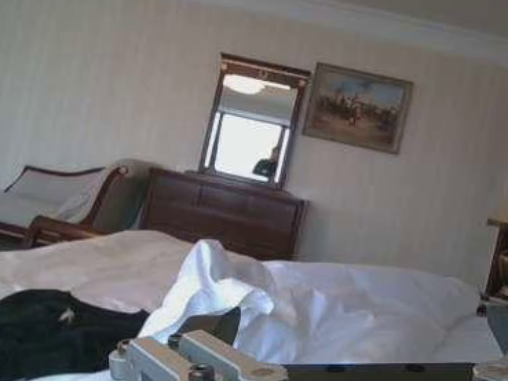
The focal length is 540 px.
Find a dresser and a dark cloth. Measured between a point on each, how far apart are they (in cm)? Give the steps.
Dresser: at (252, 219), depth ≈ 380.3 cm
Dark cloth: at (35, 333), depth ≈ 90.5 cm
Gap in the image plane ≈ 8.4 cm
Depth gap = 380.3 − 90.5 = 289.8 cm
Total distance = √(gap in the image plane² + depth gap²) = √(8.4² + 289.8²) = 289.9 cm
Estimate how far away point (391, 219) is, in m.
4.241
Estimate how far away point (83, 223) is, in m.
3.572
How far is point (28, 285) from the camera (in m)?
1.280
